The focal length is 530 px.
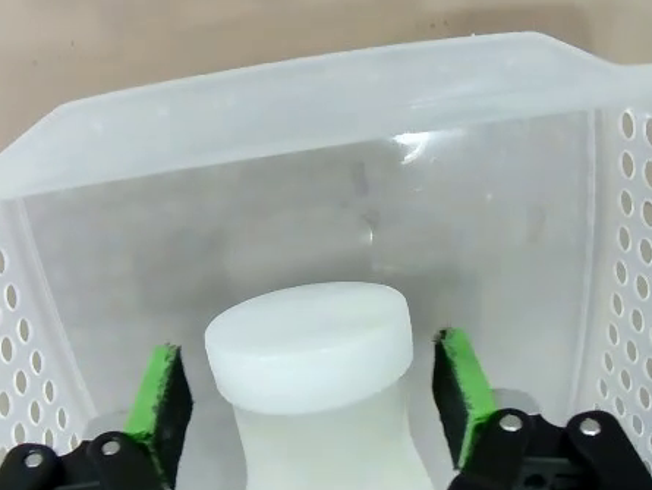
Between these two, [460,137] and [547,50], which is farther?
[460,137]

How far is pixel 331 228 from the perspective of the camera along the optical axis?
0.153m

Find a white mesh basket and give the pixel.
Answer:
(260, 101)

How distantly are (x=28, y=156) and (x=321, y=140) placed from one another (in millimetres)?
42

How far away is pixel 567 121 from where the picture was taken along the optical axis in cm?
14.6

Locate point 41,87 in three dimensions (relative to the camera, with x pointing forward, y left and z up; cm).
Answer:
(13.2, 8.1, 4.4)

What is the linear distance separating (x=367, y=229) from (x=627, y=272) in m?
0.087

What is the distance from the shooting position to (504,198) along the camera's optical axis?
0.154 meters

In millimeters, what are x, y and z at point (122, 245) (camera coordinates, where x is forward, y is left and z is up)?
(150, 60, -1)

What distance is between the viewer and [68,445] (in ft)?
0.517

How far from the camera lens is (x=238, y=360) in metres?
0.119

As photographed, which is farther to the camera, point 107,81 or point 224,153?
point 107,81

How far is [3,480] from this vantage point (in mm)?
84

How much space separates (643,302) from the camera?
0.146m

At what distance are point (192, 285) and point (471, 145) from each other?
0.092 metres

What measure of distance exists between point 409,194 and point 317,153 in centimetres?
2.9

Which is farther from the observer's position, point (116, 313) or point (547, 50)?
point (116, 313)

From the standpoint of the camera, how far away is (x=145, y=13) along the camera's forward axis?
128mm
